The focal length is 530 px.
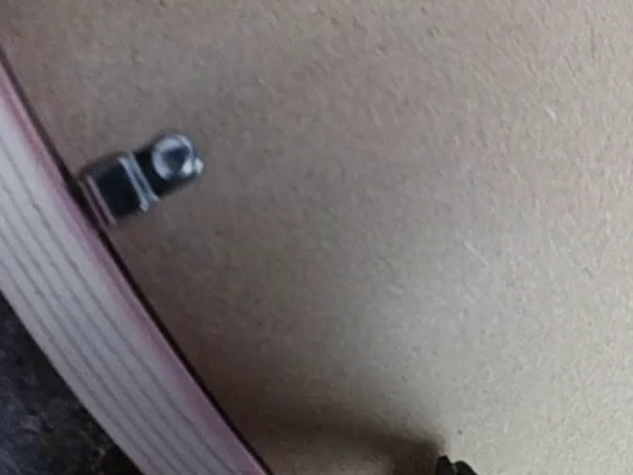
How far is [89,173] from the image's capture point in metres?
0.080

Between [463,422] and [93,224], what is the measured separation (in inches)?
3.18

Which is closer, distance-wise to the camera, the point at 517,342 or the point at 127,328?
the point at 127,328

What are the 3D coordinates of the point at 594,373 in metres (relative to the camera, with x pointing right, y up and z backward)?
(0.065, -0.032, -0.110)

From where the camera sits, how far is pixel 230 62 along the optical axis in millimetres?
82

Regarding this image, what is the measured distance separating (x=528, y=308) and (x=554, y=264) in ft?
0.034

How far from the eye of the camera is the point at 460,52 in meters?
0.089

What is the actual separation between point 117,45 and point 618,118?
0.325ft

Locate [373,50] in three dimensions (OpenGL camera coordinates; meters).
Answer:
(0.010, 0.031, -0.085)

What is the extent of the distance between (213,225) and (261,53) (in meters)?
0.029

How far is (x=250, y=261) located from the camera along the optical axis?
0.292 feet

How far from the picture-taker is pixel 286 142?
0.086 m

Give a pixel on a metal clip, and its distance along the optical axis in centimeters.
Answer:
(141, 177), 8.2 centimeters

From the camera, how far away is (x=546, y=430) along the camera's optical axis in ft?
0.360

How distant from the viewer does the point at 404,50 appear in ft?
0.284

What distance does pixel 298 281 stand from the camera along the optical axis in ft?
0.300

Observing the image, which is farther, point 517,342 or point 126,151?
point 517,342
